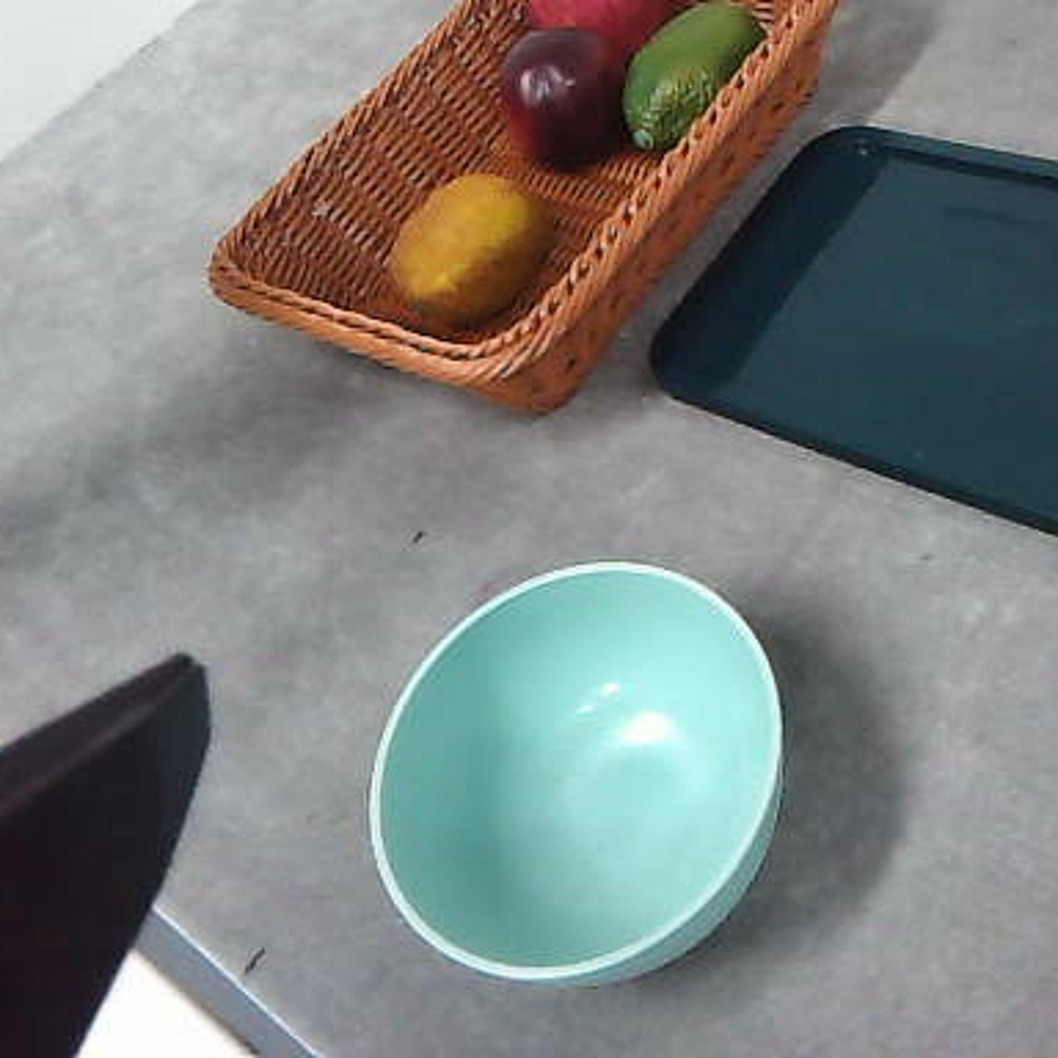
viewer distance to the wicker basket:
0.58m
object width the yellowish fruit:
0.07m
larger camera distance the empty mint bowl or the yellowish fruit:
the yellowish fruit
Euclidean distance the wicker basket at pixel [354, 257] to the empty mint bowl at pixel [577, 772]:
0.29m
